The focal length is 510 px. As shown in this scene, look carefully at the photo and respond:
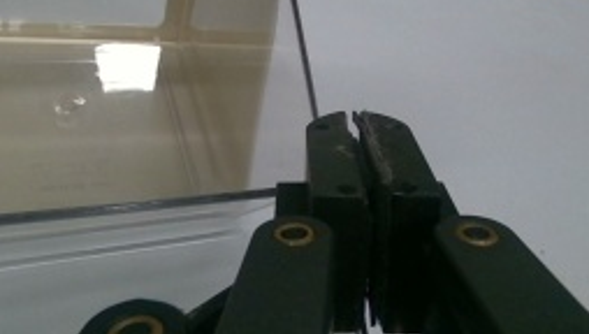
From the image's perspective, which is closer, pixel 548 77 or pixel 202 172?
pixel 202 172

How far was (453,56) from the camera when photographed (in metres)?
0.379

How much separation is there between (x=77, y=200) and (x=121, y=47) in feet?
0.347

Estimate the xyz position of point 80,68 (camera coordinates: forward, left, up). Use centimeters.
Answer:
(25.8, 11.0, 5.1)

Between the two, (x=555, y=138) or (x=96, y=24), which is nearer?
(x=96, y=24)

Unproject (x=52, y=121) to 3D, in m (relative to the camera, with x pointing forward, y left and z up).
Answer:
(0.231, 0.111, 0.021)

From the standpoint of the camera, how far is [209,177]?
232mm

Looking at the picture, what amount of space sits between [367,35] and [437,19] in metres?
0.086

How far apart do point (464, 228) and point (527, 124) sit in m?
0.305

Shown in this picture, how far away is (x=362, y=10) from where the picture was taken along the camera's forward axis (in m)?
0.393

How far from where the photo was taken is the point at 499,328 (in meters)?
0.056

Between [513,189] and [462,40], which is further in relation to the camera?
[462,40]

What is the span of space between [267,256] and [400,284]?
0.026 m

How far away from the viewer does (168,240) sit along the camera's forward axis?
20.8 centimetres

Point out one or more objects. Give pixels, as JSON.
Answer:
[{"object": "thin bottom lip", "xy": [28, 214]}]

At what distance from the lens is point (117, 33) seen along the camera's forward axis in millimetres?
281

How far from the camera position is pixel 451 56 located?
379 millimetres

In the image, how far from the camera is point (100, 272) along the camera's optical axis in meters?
0.191
